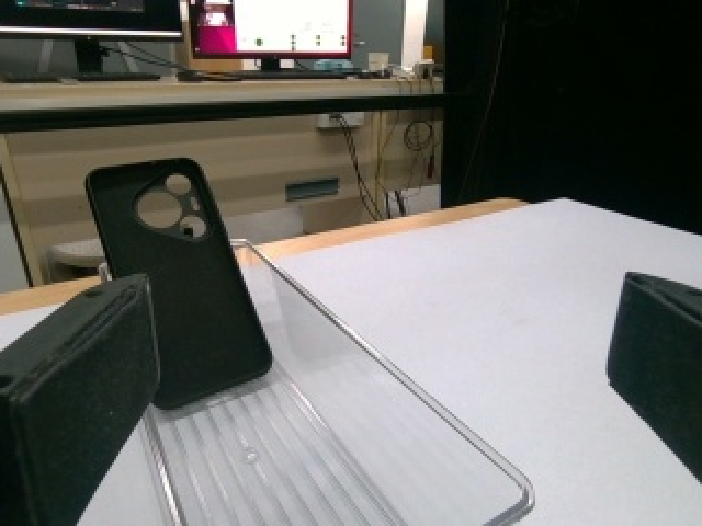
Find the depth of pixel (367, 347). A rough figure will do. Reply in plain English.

I'd estimate 8 in.

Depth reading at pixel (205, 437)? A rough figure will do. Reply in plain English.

Its depth is about 10 in.

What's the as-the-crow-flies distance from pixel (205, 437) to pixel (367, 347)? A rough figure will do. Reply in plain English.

The distance is about 4 in.

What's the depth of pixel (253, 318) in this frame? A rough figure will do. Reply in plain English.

About 12 in.

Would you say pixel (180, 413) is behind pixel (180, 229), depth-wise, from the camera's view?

No.

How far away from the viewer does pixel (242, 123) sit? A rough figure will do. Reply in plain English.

Estimated at 57 in.

